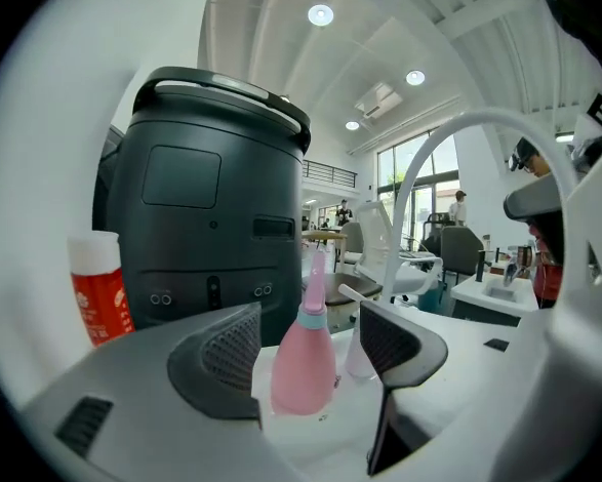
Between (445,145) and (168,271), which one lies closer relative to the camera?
(168,271)

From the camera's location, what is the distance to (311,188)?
568.8 centimetres

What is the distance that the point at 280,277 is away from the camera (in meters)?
0.417

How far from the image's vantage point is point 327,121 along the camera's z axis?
17.248 ft

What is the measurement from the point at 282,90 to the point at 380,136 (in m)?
3.854

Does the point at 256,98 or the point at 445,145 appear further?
the point at 445,145

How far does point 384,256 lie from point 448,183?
4.889 m

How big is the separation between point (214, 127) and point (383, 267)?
39.99 inches

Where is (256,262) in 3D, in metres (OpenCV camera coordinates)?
(-0.108, 0.052, 0.373)

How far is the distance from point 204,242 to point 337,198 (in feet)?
21.926

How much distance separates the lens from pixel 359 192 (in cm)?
640.5

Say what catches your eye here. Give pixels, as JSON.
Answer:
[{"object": "bottle", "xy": [303, 366]}]

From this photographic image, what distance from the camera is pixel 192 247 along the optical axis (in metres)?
0.290

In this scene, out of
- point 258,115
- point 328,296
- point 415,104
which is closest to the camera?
point 258,115

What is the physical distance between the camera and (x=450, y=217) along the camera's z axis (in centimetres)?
265.2

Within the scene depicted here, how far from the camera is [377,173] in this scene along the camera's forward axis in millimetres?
5617

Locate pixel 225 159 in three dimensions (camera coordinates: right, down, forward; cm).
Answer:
(-17.2, -18.0, 30.4)

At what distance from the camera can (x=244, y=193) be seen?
1.115 feet
